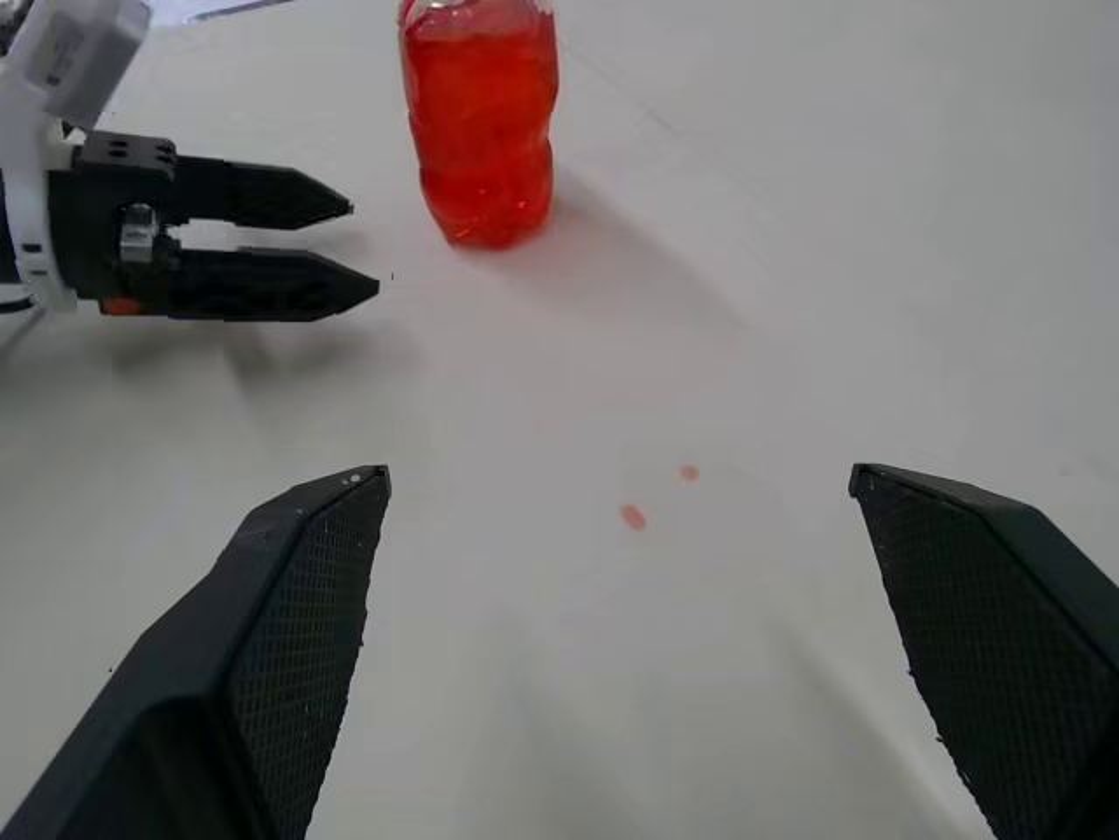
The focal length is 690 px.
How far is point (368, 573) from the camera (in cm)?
9.4
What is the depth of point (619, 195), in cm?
37.6
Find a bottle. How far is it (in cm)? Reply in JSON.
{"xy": [478, 125], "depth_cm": 29.0}
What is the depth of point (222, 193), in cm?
30.3
